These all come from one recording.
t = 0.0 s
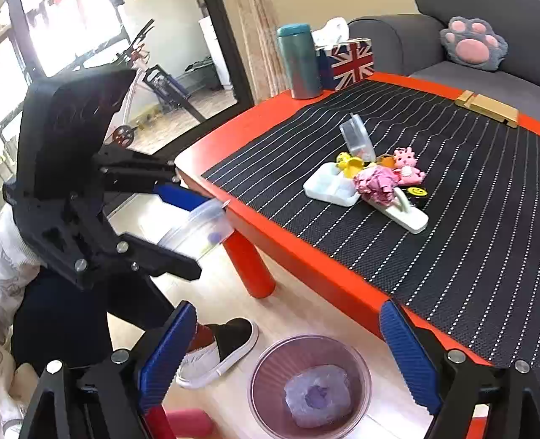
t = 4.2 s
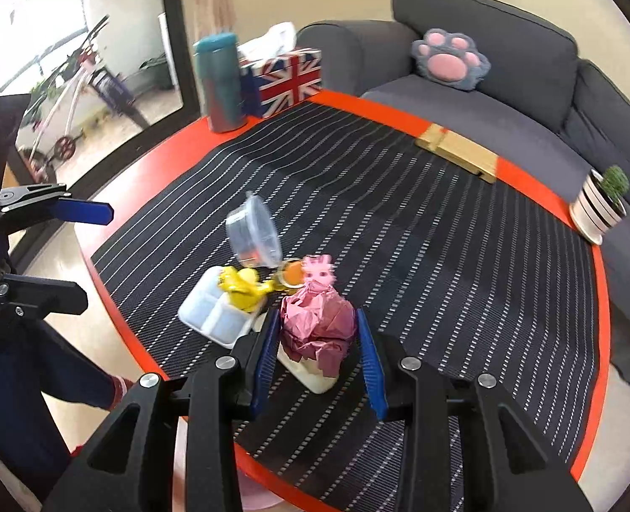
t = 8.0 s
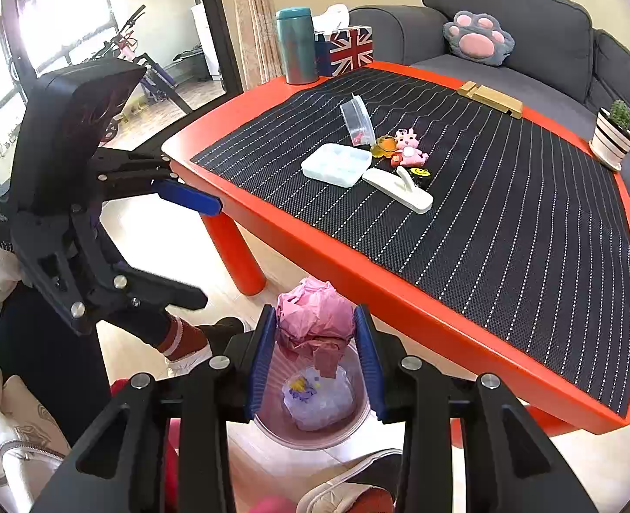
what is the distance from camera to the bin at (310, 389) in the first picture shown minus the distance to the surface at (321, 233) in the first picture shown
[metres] approximately 0.253 meters
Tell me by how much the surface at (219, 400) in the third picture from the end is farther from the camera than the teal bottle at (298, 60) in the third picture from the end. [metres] approximately 0.116 meters
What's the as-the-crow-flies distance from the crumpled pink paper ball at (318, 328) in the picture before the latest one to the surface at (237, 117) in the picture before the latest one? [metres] approximately 0.368 meters
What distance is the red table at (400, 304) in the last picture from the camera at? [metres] approximately 0.179 meters
